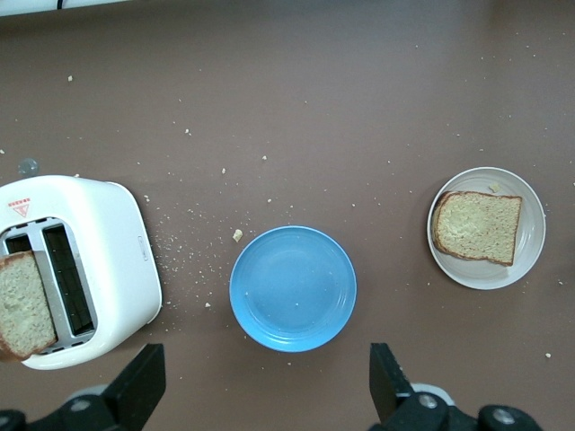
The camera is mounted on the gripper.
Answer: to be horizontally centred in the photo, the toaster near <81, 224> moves right.
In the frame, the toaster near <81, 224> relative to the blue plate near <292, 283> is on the left.
